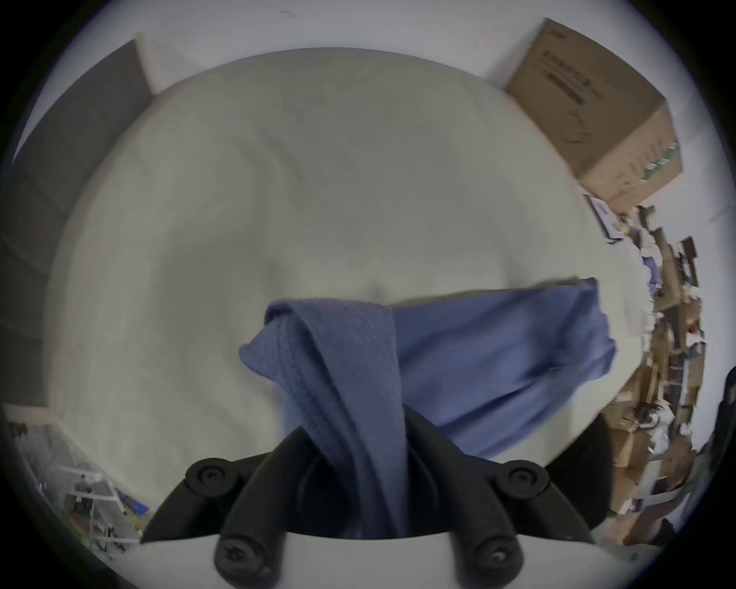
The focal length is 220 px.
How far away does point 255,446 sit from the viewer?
0.146 meters

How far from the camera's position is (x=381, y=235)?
21.2 centimetres

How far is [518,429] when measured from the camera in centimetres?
16.5

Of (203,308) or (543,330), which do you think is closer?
(203,308)

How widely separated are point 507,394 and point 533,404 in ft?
0.161

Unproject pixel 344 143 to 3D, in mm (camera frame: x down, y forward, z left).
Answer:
(-196, 235, 31)

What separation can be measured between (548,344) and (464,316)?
0.122m

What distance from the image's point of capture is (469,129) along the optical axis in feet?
1.012

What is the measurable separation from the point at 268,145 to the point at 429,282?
257mm

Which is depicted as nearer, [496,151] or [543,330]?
[543,330]

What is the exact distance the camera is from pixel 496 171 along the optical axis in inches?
11.34

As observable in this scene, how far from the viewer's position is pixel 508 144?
33.3 centimetres

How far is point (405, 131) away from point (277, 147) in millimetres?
187

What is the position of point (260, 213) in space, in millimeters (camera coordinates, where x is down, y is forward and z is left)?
(-83, 193, 109)

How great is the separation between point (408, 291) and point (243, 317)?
15.2 centimetres

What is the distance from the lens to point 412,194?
0.232 m

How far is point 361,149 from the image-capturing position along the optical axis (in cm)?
23.7

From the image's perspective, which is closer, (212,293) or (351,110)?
(212,293)

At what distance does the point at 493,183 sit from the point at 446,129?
0.128 meters

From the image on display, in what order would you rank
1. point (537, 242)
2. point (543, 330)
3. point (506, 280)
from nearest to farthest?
1. point (543, 330)
2. point (506, 280)
3. point (537, 242)

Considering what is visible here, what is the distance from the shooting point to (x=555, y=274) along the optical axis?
0.868ft

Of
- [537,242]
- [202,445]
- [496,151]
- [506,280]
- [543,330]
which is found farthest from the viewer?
[496,151]

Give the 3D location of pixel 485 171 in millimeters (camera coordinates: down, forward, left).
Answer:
(-198, 279, -187)
